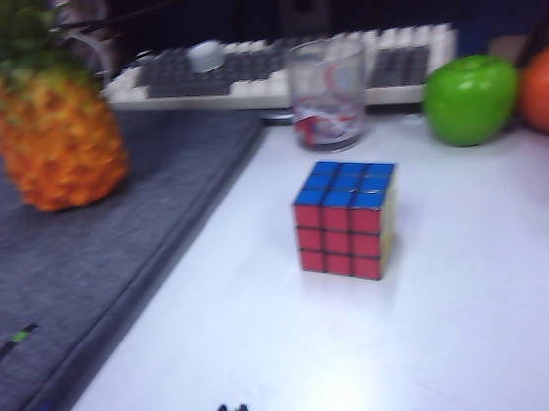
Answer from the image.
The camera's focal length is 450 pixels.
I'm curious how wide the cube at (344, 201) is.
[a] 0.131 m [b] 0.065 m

b

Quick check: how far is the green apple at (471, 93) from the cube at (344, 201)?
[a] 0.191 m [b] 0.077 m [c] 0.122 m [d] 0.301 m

a

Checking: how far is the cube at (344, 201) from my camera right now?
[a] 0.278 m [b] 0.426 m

a

